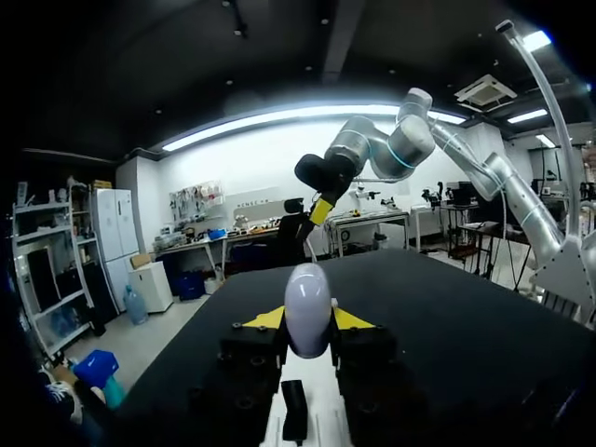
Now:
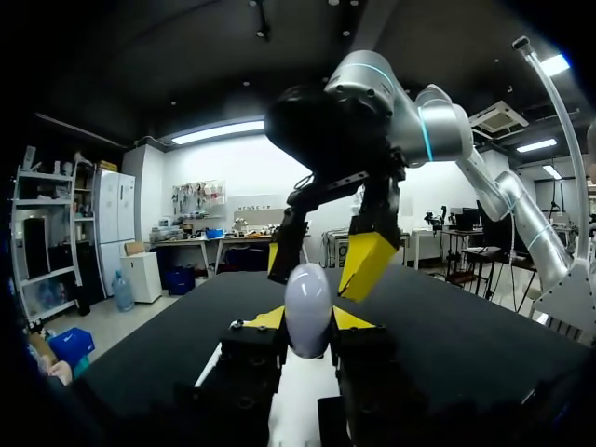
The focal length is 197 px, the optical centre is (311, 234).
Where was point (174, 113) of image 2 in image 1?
[161, 121]
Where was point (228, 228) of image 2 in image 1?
[230, 227]
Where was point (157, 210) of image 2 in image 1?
[157, 219]
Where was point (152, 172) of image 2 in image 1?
[146, 183]
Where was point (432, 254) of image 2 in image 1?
[433, 230]
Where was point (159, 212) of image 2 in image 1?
[160, 221]
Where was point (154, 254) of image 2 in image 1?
[160, 263]
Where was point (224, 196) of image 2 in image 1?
[222, 195]
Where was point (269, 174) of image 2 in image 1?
[264, 168]
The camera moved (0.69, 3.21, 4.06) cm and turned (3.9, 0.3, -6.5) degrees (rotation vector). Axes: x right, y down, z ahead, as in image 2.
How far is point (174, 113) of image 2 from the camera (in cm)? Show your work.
Match in image 1: (161, 121)
Lens distortion: too large to triangulate
Depth by eye: about 241.3 cm
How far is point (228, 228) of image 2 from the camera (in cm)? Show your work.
Match in image 1: (230, 227)
Lens distortion: too large to triangulate
Depth by eye: about 303.3 cm
